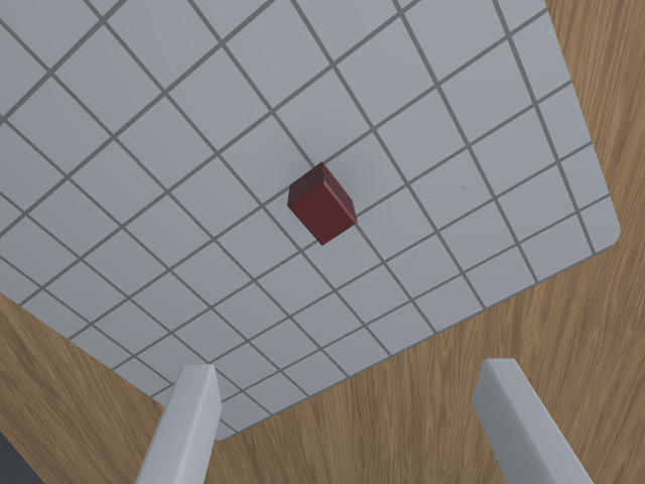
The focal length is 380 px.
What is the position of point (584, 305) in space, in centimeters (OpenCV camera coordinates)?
(20.8, 5.0, 30.0)

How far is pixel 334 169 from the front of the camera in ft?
0.782

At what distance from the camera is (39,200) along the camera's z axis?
0.242 metres

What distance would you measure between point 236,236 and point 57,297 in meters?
0.147

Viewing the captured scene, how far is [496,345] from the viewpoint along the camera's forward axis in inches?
12.54

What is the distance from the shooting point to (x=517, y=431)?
0.295 ft

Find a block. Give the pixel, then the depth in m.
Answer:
(321, 204), 0.211 m

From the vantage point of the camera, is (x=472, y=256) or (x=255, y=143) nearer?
(x=255, y=143)

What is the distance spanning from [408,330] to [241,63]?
0.229 metres

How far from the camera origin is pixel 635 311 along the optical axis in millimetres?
304

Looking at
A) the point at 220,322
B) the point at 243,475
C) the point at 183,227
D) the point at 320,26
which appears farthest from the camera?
the point at 243,475

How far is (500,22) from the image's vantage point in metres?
0.201

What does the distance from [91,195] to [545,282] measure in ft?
1.078

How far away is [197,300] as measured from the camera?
0.286 meters

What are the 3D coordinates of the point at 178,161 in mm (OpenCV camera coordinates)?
(-89, -50, 233)

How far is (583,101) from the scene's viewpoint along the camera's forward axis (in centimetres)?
22.3

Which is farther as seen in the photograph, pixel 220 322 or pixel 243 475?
pixel 243 475

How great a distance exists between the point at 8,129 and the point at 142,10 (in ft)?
0.358
